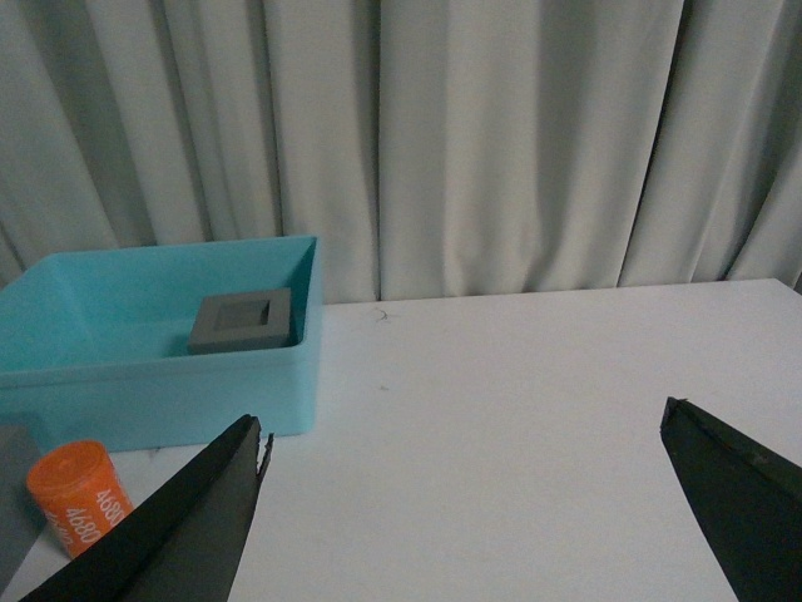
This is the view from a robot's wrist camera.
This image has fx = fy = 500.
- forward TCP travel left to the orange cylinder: 13.8 centimetres.
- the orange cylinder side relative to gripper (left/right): Left.
